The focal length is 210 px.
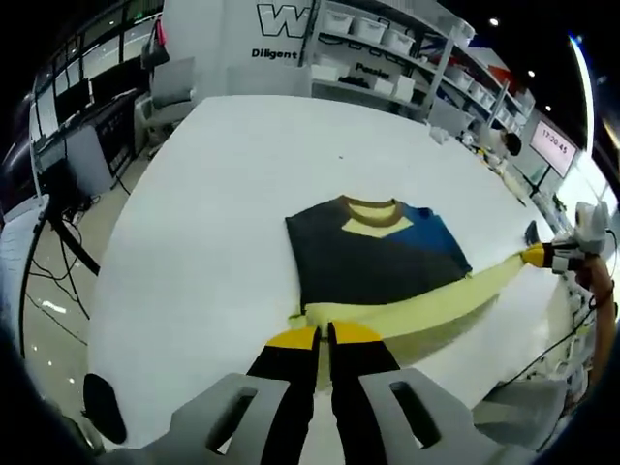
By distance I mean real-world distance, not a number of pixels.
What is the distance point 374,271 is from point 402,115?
2.95m

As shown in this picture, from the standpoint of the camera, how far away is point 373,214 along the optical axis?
1.201 ft

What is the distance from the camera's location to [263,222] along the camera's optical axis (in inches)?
12.33

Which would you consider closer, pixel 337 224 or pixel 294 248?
pixel 294 248

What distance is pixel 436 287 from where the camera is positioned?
28.7 cm

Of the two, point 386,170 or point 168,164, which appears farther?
point 386,170

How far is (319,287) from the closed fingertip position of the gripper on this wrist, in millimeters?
129

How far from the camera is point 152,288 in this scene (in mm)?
206

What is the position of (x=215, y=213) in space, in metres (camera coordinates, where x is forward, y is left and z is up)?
(0.307, 0.161, 0.030)

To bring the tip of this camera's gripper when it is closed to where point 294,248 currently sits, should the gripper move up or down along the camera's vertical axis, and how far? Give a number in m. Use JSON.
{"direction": "up", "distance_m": 0.028}

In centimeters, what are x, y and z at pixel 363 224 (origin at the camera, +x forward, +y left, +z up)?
(34.5, -8.4, 1.3)

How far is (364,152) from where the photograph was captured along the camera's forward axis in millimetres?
533

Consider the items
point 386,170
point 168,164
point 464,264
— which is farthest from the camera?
point 386,170

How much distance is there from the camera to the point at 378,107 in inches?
93.07

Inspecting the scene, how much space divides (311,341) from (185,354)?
0.19 metres

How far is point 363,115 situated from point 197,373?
3.263 ft

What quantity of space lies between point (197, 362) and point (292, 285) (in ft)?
0.52

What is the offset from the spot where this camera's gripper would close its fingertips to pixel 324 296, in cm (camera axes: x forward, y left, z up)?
(12.0, -1.4, -2.9)

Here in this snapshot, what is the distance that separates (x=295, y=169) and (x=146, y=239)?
1.051ft

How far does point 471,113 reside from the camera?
7.997ft

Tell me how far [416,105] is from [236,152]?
8.038 feet

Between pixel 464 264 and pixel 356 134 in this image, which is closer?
pixel 464 264

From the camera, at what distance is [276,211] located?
332 millimetres

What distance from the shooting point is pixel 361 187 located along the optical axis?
16.50 inches

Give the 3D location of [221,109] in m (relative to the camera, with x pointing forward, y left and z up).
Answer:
(0.611, 0.348, 0.456)

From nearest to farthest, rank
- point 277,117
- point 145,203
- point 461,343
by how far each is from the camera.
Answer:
point 461,343, point 145,203, point 277,117

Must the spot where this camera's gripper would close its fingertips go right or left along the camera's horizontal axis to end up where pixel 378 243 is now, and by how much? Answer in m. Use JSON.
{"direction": "right", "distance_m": 0.106}
